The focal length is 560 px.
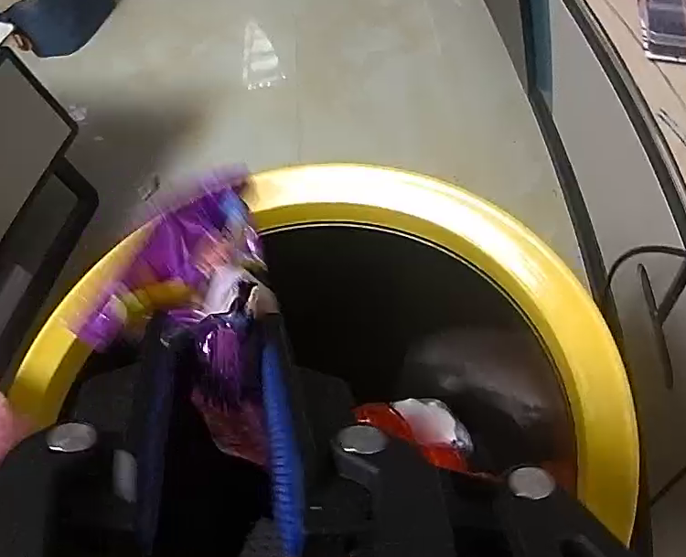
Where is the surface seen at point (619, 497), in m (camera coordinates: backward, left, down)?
(-0.156, -0.092, 0.072)

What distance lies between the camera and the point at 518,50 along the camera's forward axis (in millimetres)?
691

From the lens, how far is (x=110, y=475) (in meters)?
0.074

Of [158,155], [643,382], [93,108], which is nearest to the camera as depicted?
[643,382]

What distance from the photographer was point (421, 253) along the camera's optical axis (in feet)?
0.814

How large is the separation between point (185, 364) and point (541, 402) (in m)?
0.162

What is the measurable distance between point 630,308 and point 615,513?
1.199 ft

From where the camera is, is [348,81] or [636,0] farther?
[348,81]

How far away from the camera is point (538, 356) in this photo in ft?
0.700

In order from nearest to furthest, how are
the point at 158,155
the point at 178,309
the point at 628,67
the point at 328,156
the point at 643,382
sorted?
the point at 178,309
the point at 628,67
the point at 643,382
the point at 328,156
the point at 158,155

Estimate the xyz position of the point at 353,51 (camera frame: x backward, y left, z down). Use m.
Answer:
(-1.060, -0.033, -0.447)

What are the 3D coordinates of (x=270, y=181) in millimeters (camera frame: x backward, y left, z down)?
(-259, 34, -45)

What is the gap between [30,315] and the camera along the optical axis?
91.7cm

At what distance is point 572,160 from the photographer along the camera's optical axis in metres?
0.606

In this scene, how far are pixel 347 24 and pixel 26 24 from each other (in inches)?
36.48

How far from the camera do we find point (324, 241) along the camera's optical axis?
26.6 centimetres

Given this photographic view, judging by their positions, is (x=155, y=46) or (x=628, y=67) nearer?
(x=628, y=67)

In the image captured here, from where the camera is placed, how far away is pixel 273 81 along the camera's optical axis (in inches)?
42.55

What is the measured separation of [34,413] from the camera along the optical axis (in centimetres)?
24.0

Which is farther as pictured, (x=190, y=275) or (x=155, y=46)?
(x=155, y=46)

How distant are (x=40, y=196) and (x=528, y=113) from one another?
88.8 cm

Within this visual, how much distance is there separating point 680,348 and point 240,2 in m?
1.268

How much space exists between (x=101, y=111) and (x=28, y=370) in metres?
1.134
